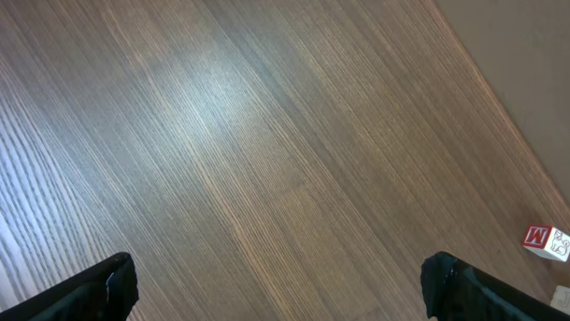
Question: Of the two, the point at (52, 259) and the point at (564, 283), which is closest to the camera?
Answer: point at (52, 259)

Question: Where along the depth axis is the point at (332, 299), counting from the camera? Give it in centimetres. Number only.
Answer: 33.9

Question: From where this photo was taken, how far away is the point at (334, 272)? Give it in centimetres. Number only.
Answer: 34.4

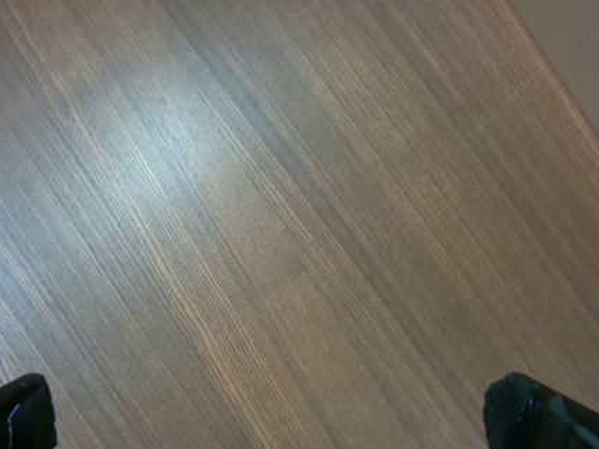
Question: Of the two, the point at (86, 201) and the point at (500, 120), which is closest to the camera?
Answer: point at (86, 201)

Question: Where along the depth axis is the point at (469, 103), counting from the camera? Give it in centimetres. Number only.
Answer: 40.4

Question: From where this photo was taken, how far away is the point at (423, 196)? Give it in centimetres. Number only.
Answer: 38.2

